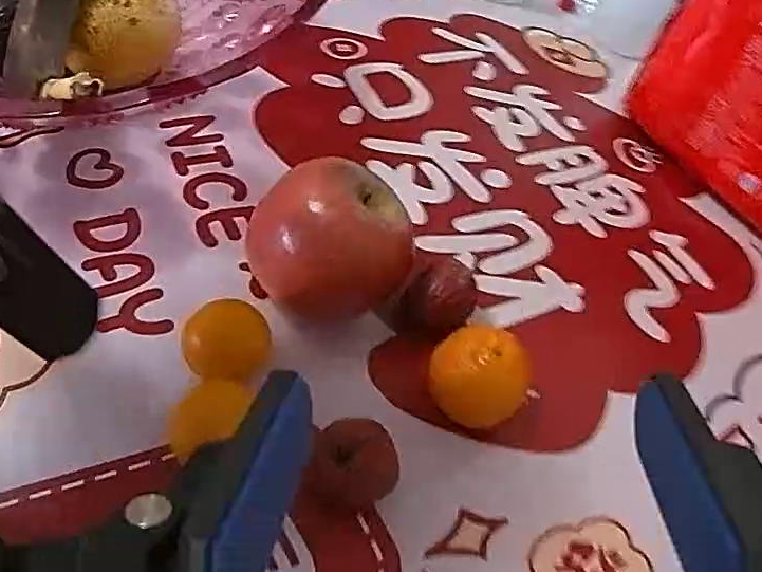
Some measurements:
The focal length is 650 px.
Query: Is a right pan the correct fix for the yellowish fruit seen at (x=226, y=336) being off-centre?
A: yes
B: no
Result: B
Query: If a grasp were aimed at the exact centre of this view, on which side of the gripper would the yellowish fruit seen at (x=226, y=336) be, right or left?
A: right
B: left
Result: B
